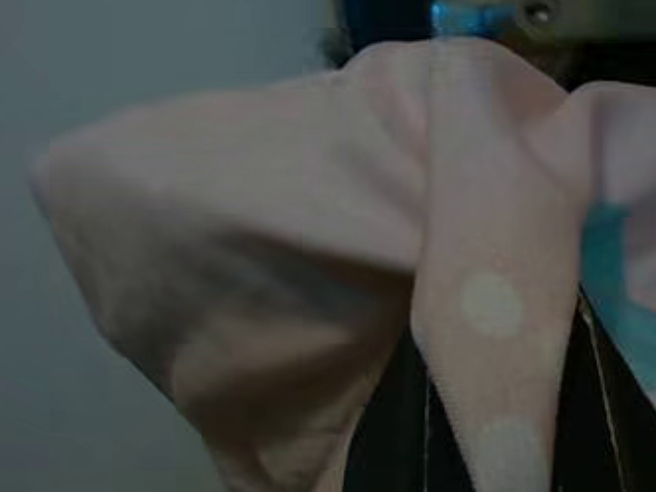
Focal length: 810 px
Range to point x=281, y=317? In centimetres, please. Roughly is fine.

12 centimetres

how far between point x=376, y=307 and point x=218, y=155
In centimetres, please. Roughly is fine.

4 centimetres

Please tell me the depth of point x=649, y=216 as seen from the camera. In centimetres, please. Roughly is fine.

13 centimetres

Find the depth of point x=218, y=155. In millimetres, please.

127 millimetres

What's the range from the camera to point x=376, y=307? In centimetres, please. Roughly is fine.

11 centimetres

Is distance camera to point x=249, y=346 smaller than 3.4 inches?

no

